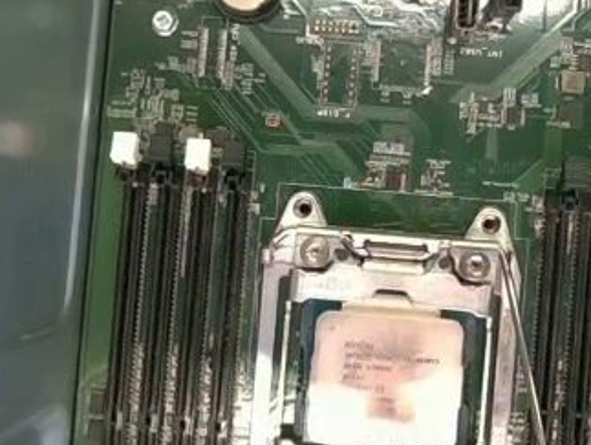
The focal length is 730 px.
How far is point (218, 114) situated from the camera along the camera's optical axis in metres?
0.219

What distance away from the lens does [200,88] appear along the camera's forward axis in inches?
8.62

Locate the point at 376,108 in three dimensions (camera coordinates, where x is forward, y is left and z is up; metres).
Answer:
(0.215, -0.024, 0.034)

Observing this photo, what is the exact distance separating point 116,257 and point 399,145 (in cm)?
9.0

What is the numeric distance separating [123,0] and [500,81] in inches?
4.56

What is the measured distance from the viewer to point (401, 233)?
21.2 cm

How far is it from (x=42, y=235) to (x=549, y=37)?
155mm

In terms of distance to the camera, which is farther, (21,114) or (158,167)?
(158,167)

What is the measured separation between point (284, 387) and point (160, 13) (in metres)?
0.116

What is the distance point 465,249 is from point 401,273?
0.065 ft

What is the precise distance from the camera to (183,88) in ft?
0.720

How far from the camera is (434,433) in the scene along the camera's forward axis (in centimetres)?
20.6

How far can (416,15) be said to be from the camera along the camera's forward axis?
0.703 ft

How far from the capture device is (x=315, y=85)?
0.710 feet

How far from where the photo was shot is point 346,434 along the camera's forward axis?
208 mm

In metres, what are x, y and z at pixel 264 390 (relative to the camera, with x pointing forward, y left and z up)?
(0.216, 0.009, -0.049)

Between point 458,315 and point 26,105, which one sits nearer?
point 26,105

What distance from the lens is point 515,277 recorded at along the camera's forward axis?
0.210m

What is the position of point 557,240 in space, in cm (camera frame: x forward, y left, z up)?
(20.9, -7.7, -0.5)

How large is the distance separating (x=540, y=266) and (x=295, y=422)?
85 millimetres
